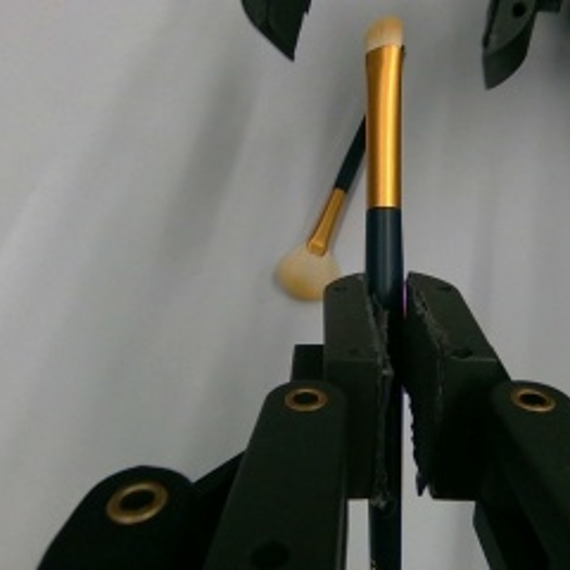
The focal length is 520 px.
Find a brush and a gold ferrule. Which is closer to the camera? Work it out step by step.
Brush: pixel (309, 267), depth ≈ 21.8 cm
Gold ferrule: pixel (385, 55), depth ≈ 9.2 cm
Depths: 9.2 < 21.8
Closer: gold ferrule
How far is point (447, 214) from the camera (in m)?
0.241
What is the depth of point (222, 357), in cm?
20.7
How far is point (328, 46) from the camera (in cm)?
28.8
